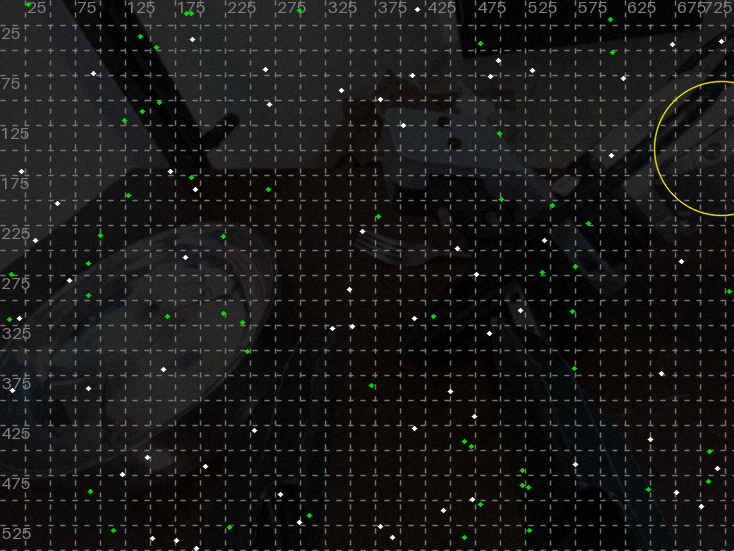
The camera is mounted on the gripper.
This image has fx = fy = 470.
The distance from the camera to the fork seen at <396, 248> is 34.2 centimeters.
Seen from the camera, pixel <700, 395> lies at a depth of 20.8 centimeters.
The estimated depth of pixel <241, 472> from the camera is 6.7 centimeters.
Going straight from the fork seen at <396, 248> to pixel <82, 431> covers 22.7 centimeters.
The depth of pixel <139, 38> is 63.4 centimeters.
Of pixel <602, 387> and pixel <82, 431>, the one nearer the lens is pixel <602, 387>.
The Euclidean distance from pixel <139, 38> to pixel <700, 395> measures 73.8 centimeters.
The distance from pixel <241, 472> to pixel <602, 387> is 20.3 centimeters.
